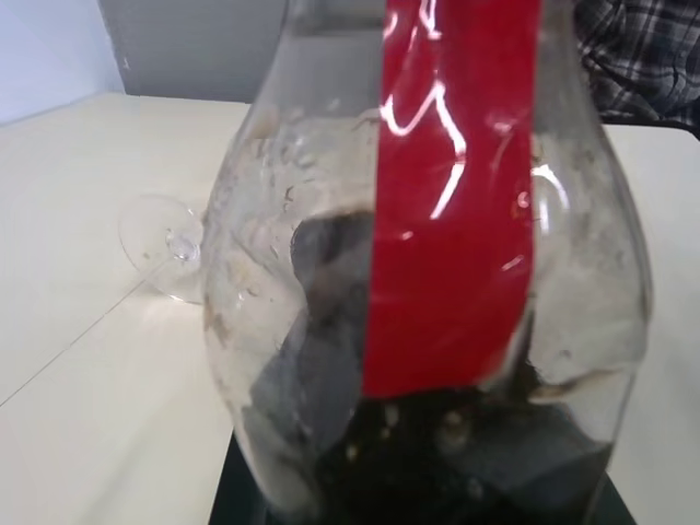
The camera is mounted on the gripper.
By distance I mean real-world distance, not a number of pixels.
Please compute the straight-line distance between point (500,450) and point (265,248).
12.9 cm
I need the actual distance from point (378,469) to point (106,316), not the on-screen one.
23.1 cm
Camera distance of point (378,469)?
6.4 cm
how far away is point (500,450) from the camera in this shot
7.0 cm
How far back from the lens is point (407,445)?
6.6 cm
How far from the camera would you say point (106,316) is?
24.6 cm
